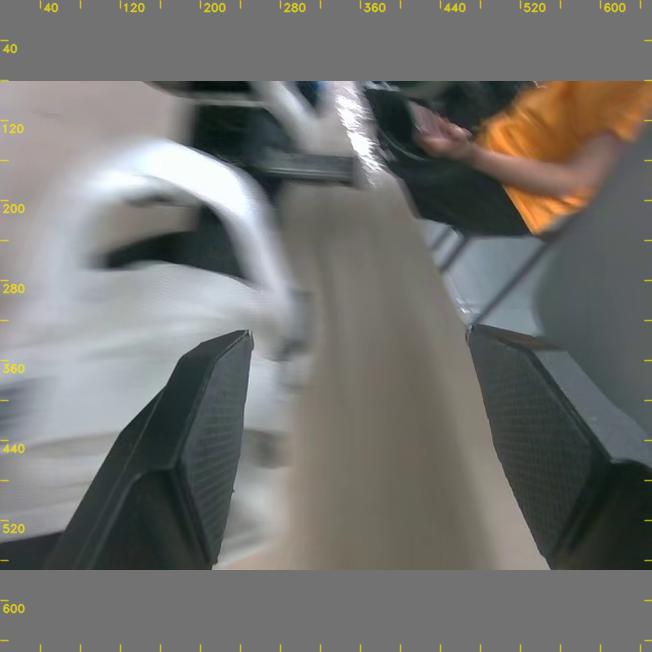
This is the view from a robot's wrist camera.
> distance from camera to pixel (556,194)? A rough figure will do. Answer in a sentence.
Looking through the camera, pixel (556,194) is about 1000 mm away.
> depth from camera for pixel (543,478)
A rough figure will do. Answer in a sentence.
By my estimate, pixel (543,478) is 69 mm from the camera.
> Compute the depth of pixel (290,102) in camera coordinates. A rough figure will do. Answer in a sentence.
From the viewpoint of this photo, pixel (290,102) is 179 mm away.
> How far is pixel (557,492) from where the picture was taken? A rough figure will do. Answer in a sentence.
Measured from the camera, pixel (557,492) is 65 mm away.
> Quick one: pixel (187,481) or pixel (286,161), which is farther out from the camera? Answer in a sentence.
Between pixel (286,161) and pixel (187,481), the one lying at greater depth is pixel (286,161).
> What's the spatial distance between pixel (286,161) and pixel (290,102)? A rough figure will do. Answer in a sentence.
The vector from pixel (286,161) to pixel (290,102) has a length of 25 mm.
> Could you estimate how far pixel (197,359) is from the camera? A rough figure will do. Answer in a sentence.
Seen from the camera, pixel (197,359) lies at a depth of 77 mm.
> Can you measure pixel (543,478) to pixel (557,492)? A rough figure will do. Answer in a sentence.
As the crow flies, pixel (543,478) to pixel (557,492) is 4 mm.
